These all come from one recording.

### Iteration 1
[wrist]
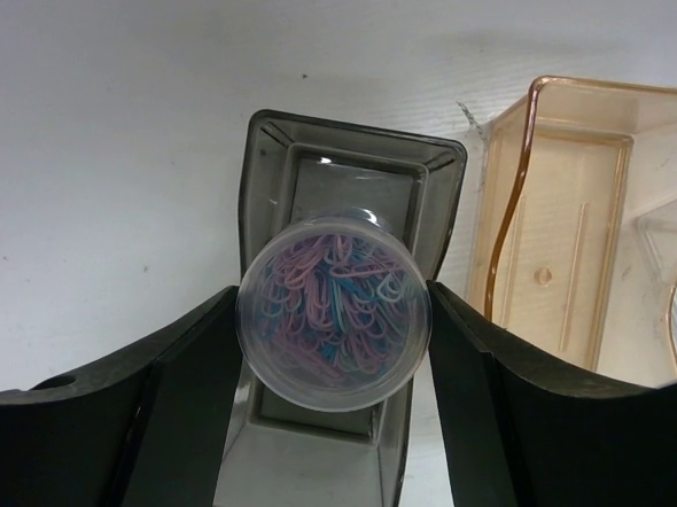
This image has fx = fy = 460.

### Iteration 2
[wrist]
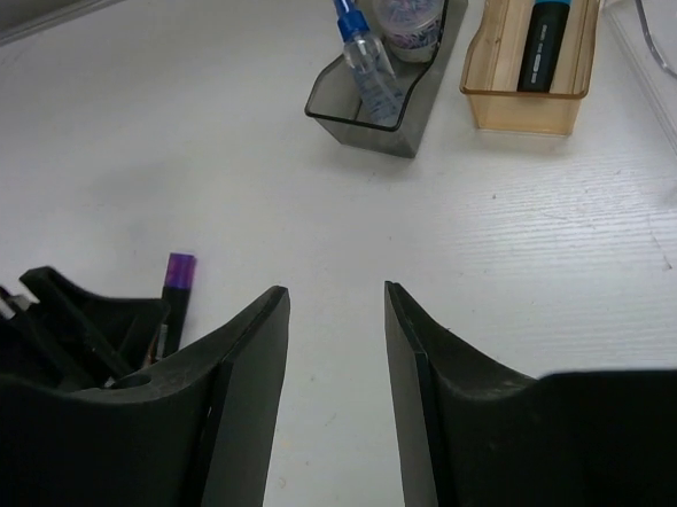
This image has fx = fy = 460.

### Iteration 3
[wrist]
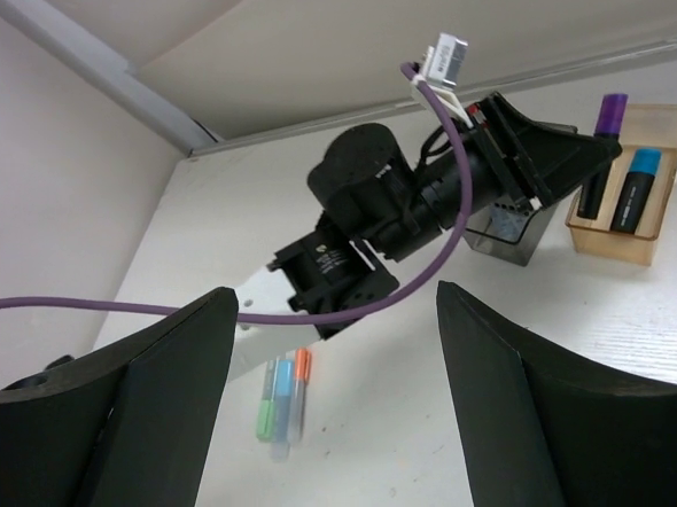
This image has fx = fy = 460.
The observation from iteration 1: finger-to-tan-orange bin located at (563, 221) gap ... 0.137m
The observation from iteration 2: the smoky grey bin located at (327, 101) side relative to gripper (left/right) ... left
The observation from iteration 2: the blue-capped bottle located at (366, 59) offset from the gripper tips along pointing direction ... 0.250m
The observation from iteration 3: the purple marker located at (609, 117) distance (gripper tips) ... 0.313m
